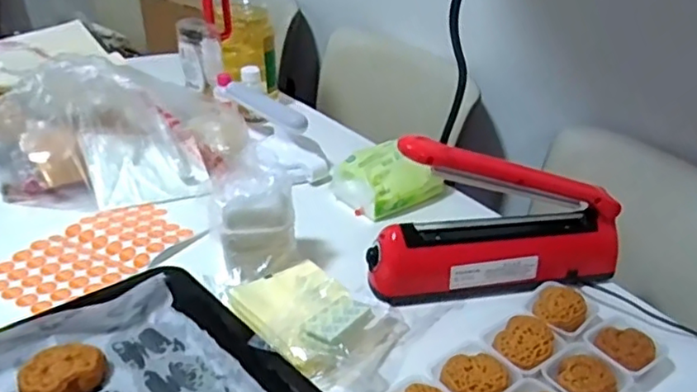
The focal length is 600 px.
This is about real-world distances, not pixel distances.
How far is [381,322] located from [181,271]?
21.8 cm

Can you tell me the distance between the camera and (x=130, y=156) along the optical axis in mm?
869

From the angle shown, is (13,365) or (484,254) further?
(484,254)

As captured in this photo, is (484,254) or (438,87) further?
(438,87)

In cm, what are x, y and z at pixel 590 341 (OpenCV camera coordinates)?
(25.4, 15.1, 58.9)

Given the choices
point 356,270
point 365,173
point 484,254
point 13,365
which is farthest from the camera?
point 365,173

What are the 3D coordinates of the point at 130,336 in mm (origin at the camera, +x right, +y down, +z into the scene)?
(-210, 142, 634)

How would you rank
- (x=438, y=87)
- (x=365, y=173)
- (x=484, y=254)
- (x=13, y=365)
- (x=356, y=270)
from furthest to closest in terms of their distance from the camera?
1. (x=438, y=87)
2. (x=365, y=173)
3. (x=356, y=270)
4. (x=484, y=254)
5. (x=13, y=365)

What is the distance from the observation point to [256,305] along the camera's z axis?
0.64 meters

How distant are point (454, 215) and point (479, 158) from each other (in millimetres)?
272

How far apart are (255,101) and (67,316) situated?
429 millimetres

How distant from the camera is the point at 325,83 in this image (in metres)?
1.29

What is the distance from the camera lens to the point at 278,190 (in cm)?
69.6

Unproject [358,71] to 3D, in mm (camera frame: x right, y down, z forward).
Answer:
(28, -234, 1203)

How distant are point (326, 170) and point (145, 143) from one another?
23.8cm

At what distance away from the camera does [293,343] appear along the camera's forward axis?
589mm

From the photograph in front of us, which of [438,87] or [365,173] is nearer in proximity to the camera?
[365,173]

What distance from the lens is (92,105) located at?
840 mm

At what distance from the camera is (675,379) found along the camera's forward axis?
1.870 ft

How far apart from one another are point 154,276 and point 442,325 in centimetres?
30.2

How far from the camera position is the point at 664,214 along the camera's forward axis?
0.79m

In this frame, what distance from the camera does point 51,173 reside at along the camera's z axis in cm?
85.0

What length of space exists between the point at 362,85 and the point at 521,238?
0.60 metres
